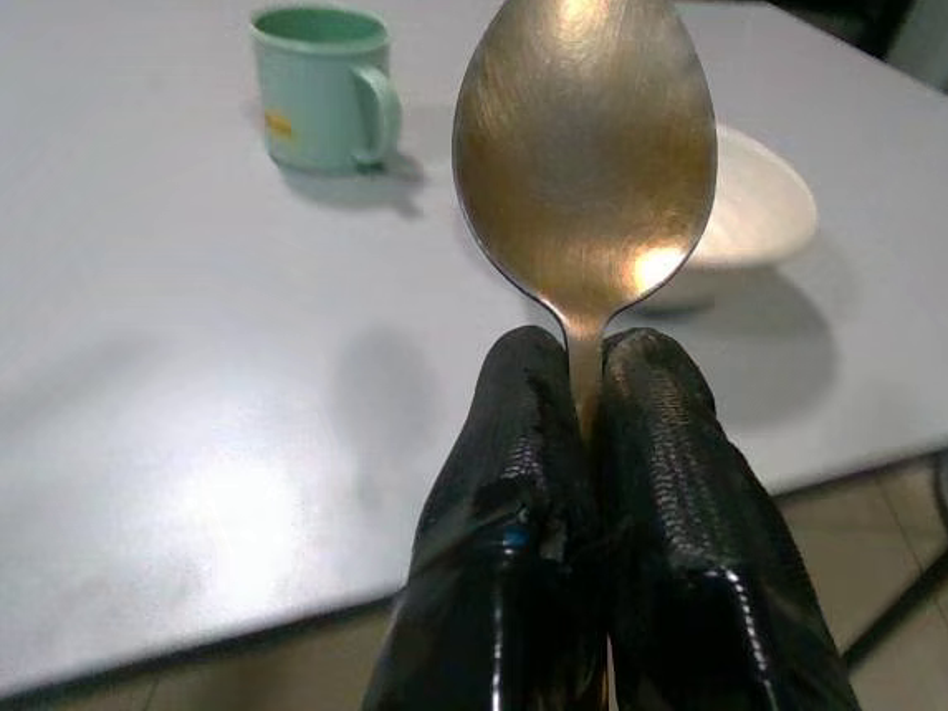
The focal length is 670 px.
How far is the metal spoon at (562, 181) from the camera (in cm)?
11.7
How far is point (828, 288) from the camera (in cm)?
38.8
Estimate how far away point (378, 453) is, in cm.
25.9
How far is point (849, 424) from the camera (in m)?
0.306
